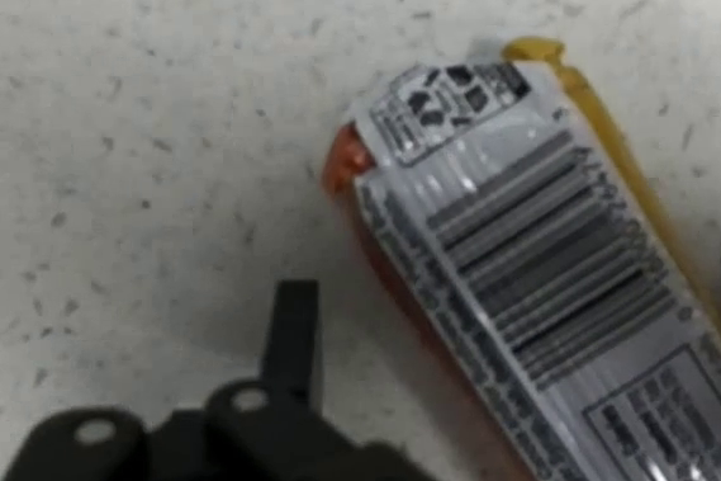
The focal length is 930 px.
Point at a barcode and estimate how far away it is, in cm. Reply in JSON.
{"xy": [560, 268], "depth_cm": 14.9}
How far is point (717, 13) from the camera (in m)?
0.153
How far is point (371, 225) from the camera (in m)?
0.154
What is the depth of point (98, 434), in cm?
11.1
